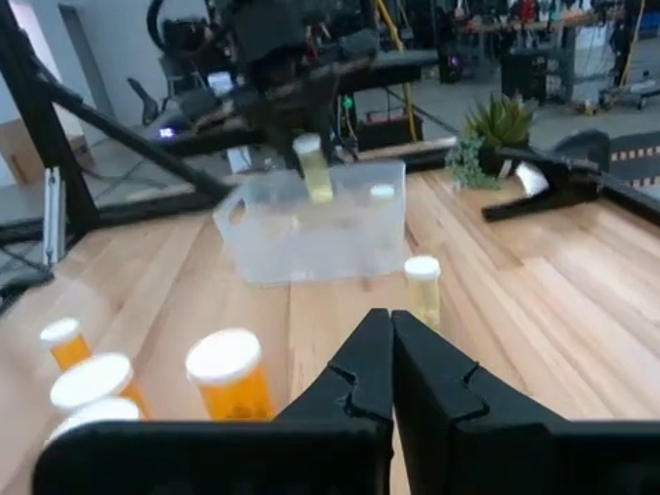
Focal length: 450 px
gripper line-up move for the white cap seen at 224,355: 88 millimetres left, 99 millimetres down
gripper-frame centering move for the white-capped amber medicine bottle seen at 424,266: 45 millimetres right, 77 millimetres down
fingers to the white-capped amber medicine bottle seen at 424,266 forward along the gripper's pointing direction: 221 millimetres
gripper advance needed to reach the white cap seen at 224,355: 134 millimetres
